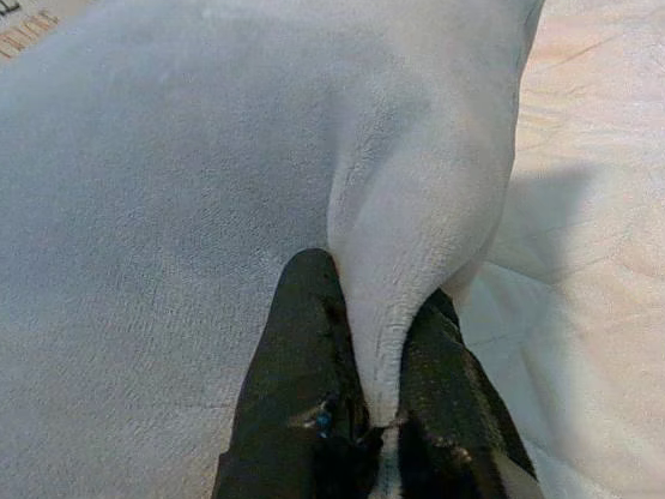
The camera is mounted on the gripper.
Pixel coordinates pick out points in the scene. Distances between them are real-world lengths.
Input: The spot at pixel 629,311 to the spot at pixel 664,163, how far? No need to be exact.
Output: 13 cm
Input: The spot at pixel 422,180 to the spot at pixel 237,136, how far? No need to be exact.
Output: 5 cm
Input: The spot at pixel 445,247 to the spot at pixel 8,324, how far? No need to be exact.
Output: 9 cm
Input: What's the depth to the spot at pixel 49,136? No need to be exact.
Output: 12 cm
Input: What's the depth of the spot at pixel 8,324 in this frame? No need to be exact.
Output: 10 cm
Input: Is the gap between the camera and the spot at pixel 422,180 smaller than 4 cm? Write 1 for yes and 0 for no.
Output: 0
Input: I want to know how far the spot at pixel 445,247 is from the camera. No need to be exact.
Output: 8 cm
